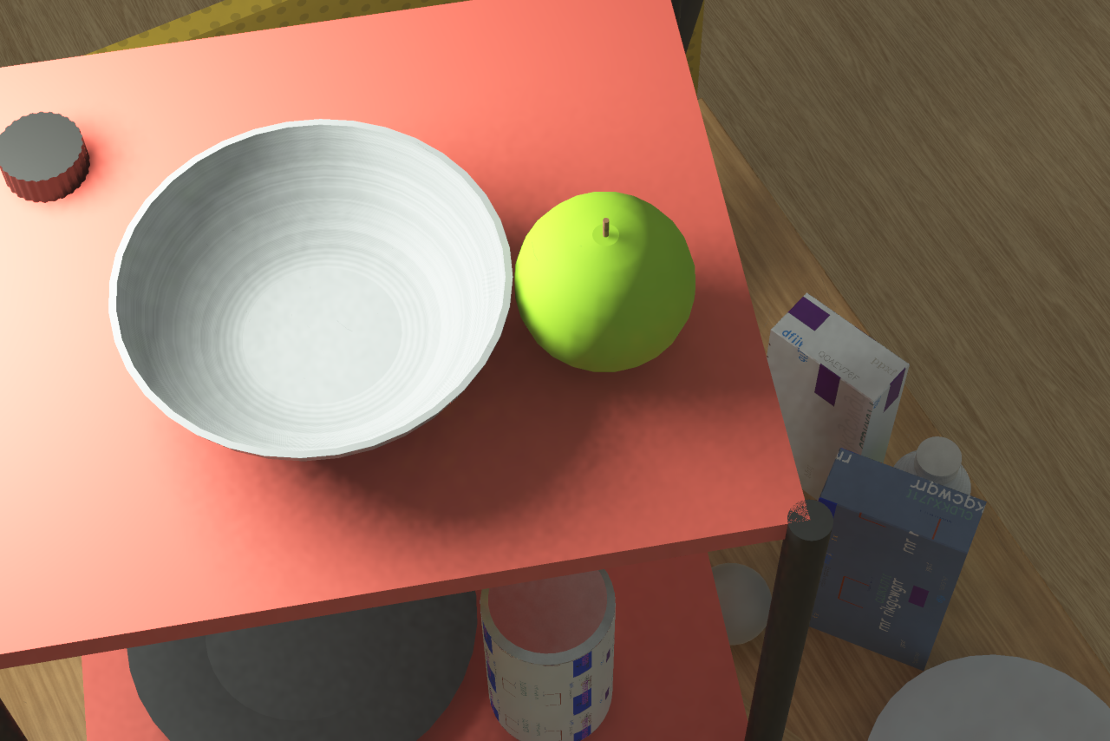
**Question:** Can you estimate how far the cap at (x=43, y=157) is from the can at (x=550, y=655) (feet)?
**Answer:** 1 ft

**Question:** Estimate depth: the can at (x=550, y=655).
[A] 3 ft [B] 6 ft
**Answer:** A

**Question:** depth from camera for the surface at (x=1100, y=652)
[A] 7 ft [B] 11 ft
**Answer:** A

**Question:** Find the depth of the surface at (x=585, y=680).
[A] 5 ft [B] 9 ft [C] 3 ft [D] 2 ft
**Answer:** C

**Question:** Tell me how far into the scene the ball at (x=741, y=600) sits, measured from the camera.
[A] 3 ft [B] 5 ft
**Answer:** B

